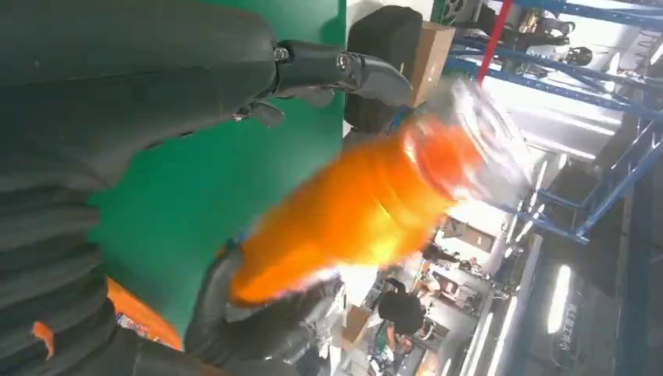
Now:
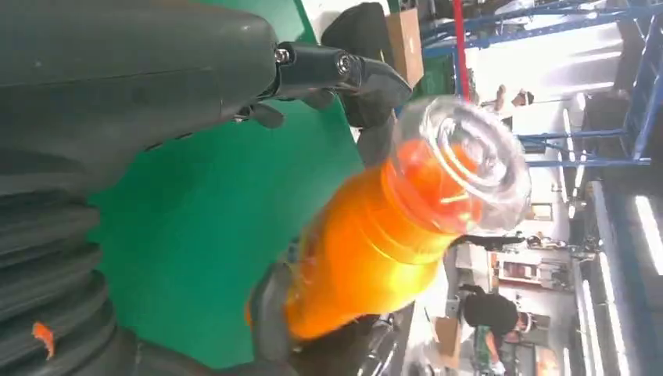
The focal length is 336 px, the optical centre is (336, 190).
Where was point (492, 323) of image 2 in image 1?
[398, 322]
